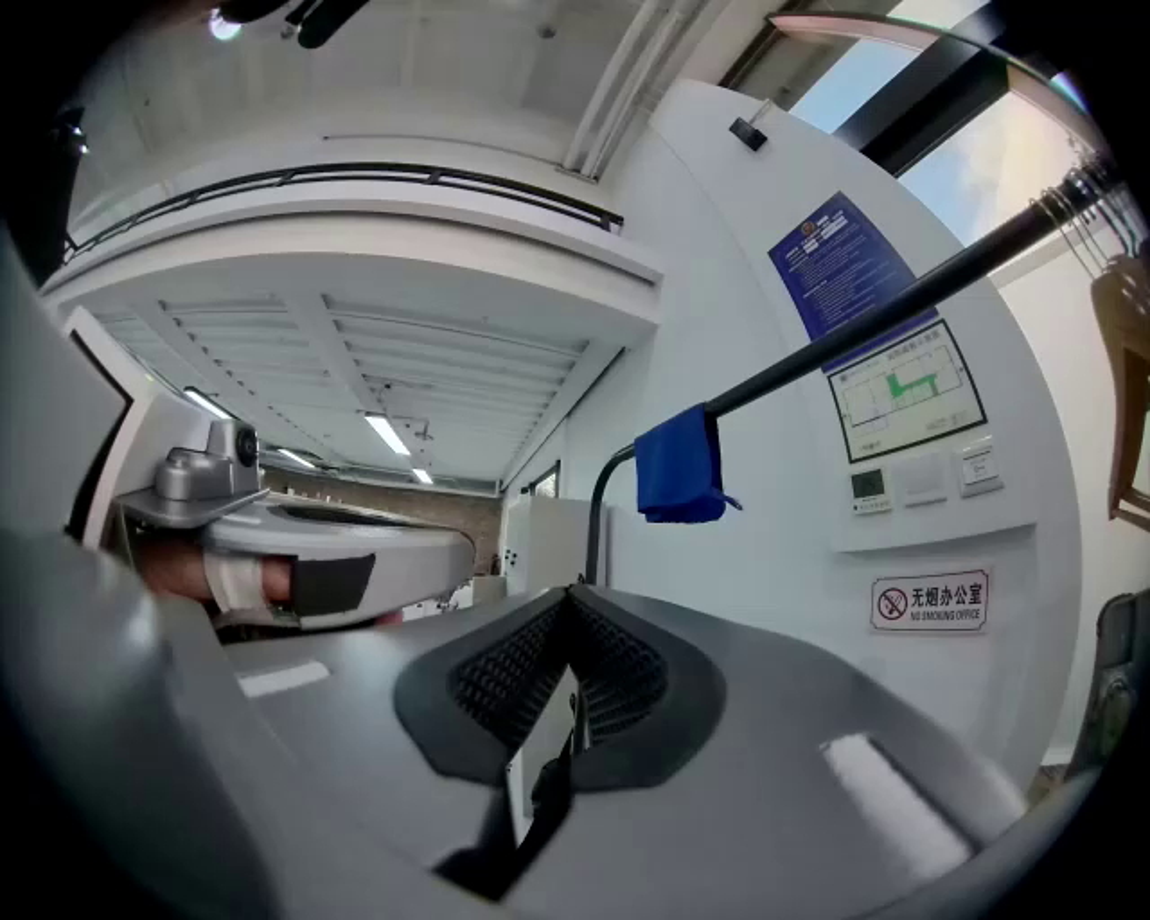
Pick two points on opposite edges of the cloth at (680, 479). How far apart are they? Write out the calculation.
True size ≈ 14.1 cm
Edges: (665, 423), (692, 522)
Apparent size = sqrt((692 - 665)^2 + (522 - 423)^2) = 103 px
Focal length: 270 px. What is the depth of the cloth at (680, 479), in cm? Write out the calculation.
Depth = focal length * true size / apparent size = 270 * 14.1 / 103 = 37.0 cm
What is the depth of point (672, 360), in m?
1.091
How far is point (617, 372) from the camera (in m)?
1.570
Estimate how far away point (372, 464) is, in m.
4.798
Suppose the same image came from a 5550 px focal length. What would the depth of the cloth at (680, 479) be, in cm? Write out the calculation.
Depth = focal length * true size / apparent size = 5550 * 14.1 / 103 = 759.8 cm
